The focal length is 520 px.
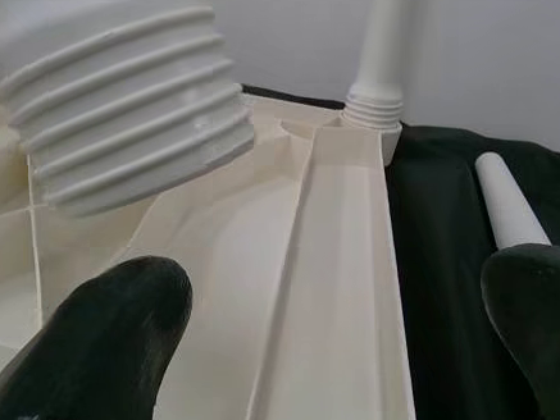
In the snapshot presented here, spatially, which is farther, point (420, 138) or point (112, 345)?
point (420, 138)

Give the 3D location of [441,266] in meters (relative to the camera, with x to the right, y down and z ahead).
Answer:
(0.109, 0.039, 0.345)

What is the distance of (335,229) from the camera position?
32.6 centimetres

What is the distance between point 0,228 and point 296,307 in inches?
5.98

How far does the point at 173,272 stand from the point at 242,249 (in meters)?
0.202

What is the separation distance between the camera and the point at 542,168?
0.463m

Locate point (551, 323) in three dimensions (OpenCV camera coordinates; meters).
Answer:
(0.043, 0.018, 0.079)

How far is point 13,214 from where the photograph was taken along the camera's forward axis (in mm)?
269

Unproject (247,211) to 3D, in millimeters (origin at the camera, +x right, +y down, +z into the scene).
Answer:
(-21, 1, 347)

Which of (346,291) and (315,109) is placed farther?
(315,109)

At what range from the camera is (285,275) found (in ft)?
0.879

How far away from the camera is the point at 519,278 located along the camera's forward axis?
9.0 cm

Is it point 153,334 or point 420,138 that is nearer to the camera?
point 153,334

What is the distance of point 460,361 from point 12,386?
229mm

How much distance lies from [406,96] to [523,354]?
0.422m

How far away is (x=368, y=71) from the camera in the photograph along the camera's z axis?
17.59 inches

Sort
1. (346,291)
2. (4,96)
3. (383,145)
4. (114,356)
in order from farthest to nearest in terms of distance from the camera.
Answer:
1. (383,145)
2. (346,291)
3. (4,96)
4. (114,356)

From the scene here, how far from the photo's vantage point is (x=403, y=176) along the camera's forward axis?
0.454 metres

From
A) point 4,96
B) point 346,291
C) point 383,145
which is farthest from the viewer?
point 383,145

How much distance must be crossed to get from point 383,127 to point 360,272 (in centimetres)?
19.9

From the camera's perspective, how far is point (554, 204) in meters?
0.453

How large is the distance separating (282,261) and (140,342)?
0.207 metres

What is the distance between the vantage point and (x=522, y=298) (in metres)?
0.089
